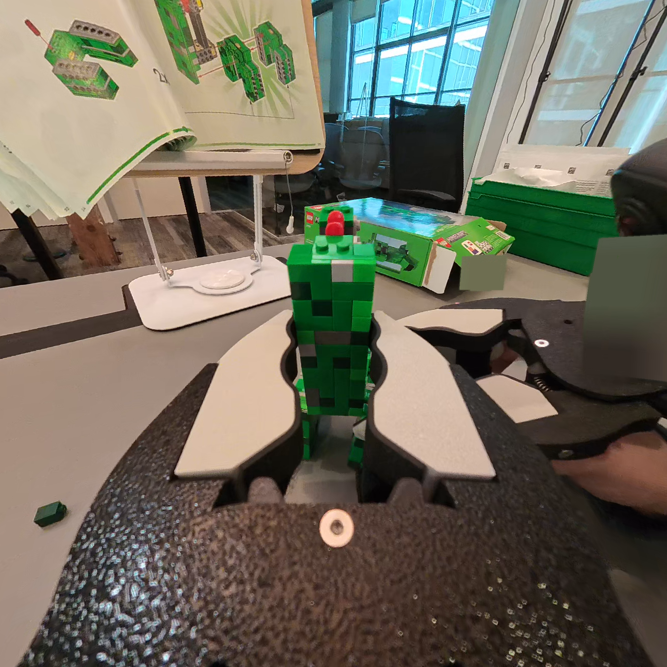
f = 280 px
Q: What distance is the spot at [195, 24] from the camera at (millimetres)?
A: I'd estimate 276 millimetres.
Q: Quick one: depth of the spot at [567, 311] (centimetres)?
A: Roughly 16.1 centimetres from the viewpoint.
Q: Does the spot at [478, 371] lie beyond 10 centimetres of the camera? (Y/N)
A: Y
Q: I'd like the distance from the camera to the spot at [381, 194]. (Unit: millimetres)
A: Estimated at 3535 millimetres.
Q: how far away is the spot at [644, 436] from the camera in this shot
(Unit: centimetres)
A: 13.8 centimetres.
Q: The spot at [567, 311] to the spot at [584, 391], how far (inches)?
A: About 2.3 inches.
